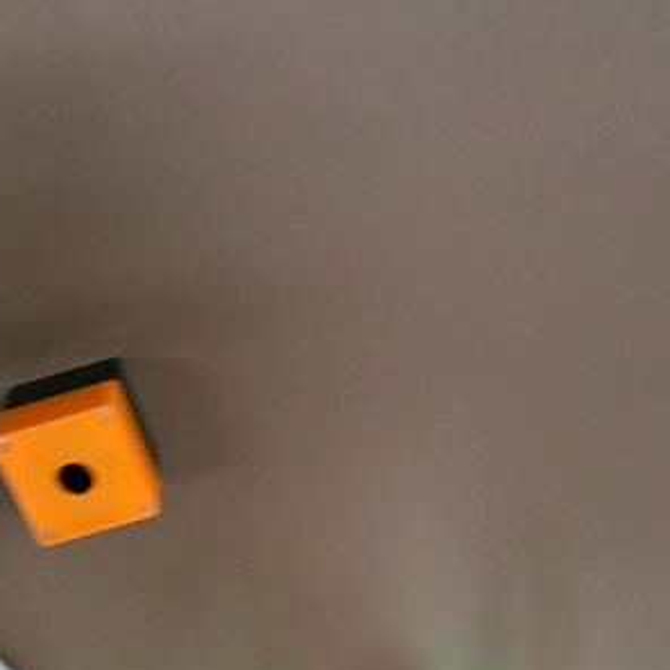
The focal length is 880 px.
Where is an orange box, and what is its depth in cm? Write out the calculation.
Position in the image: (71, 449)
Opposite edges: (48, 376), (95, 532)
Size in the image = sqrt((95 - 48)^2 + (532 - 376)^2) = 163 px
Real size ≈ 9.8 cm
Depth = focal length * real size / size in the image = 880 * 9.8 / 163 = 52.9 cm
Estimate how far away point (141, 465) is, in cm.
50.0
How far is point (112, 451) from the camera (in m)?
0.48
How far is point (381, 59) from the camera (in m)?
0.47
